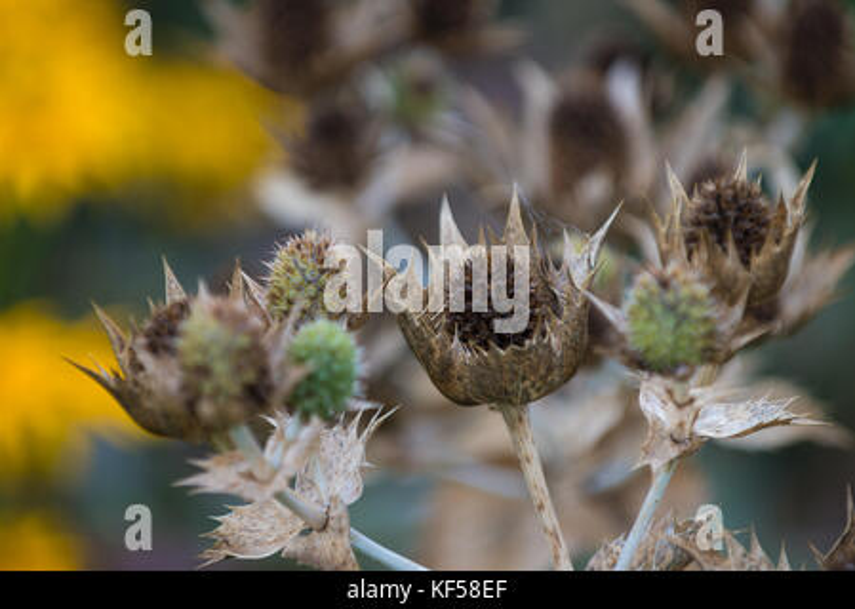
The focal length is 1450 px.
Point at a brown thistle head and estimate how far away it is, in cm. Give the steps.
Pixel: (198, 362)
Endpoints: (94, 379), (286, 347)
Apparent span = √((286 - 94)² + (379 - 347)²) = 195 px
Real span ≈ 3.1 cm
Depth = focal length · real span / apparent span = 1450 · 3.1 / 195 = 23.1 cm
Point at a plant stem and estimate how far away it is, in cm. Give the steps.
Pixel: (320, 514)
Endpoints: (229, 436), (427, 569)
Apparent span = √((427 - 229)² + (569 - 436)²) = 239 px
Real span ≈ 4.0 cm
Depth = focal length · real span / apparent span = 1450 · 4.0 / 239 = 24.3 cm
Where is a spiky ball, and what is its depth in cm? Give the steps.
Pixel: (221, 360)
Endpoints: (214, 299), (229, 423)
Apparent span = √((229 - 214)² + (423 - 299)²) = 125 px
Real span ≈ 1.9 cm
Depth = focal length · real span / apparent span = 1450 · 1.9 / 125 = 22.0 cm
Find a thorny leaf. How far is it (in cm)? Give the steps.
Pixel: (701, 419)
Endpoints: (648, 421), (817, 421)
Apparent span = 817 - 648 = 169 px
Real span ≈ 2.9 cm
Depth = focal length · real span / apparent span = 1450 · 2.9 / 169 = 24.9 cm
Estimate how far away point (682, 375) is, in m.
0.247
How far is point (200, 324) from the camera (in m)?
0.223
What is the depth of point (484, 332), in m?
0.254
